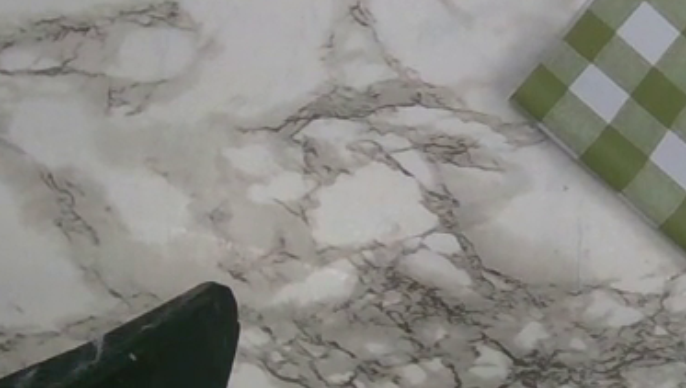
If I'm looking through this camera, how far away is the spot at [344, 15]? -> approx. 39.8 centimeters
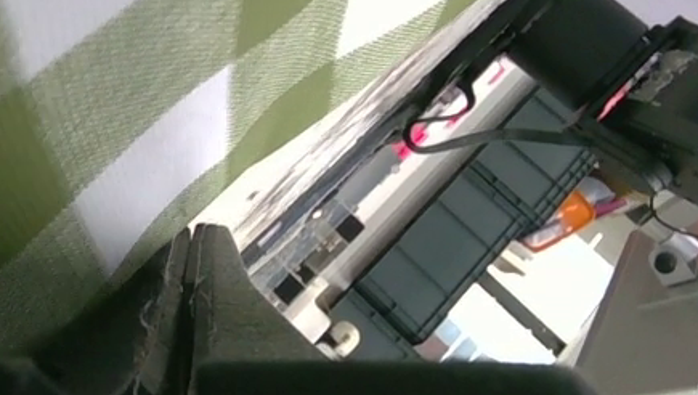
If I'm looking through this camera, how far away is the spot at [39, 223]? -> approx. 6.7 centimeters
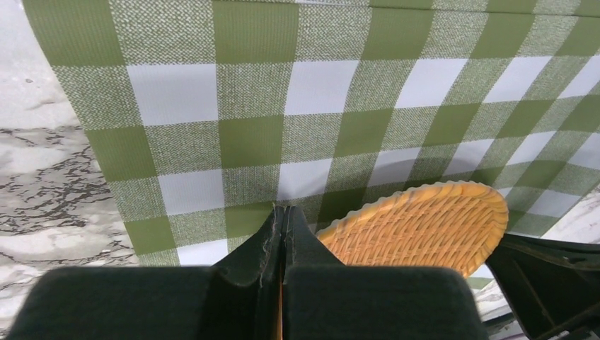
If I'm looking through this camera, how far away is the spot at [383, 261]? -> approx. 19.4 centimeters
